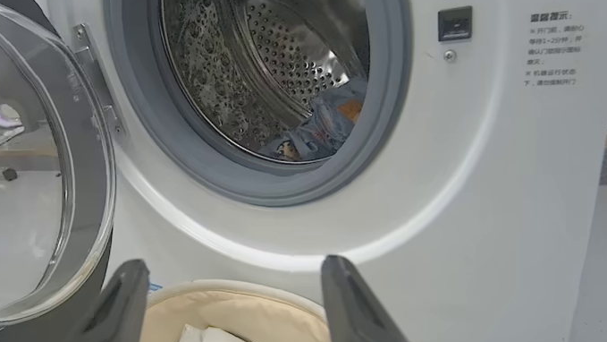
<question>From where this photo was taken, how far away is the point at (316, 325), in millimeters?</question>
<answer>487</answer>
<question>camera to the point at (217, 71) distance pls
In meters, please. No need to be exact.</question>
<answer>0.76</answer>
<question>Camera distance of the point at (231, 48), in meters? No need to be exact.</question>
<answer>0.78</answer>
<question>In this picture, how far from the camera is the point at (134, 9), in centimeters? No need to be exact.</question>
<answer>48</answer>
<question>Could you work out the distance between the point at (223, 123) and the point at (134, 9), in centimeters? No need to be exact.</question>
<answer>20</answer>
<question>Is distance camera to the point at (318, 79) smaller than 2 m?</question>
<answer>yes</answer>
